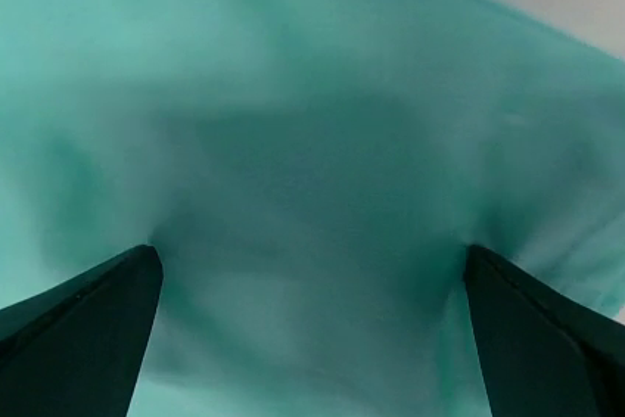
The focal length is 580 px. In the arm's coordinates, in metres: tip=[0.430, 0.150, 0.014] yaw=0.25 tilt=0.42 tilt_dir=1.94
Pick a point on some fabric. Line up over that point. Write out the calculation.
Fabric: pixel (308, 173)
Where the gripper would land: (312, 261)
Error right in the image ≈ -0.001 m
Error up in the image ≈ 0.025 m
Image right, in the arm's axes = (cos(yaw), sin(yaw)) = (cos(0.25), sin(0.25)) = (0.969, 0.247)
Image up, in the arm's axes = (-sin(yaw), cos(yaw)) = (-0.247, 0.969)
Move = error right · image right + error up · image up = -0.001 · (0.969, 0.247) + 0.025 · (-0.247, 0.969) = (-0.007, 0.024) m
New position = tip + move = (0.430, 0.150) + (-0.007, 0.024) = (0.423, 0.174) m
Length of the move = √((-0.007)² + 0.024²) = 0.025 m
Lined up before moving (within 0.02 m)? 0.025 ≥ 0.02, so no
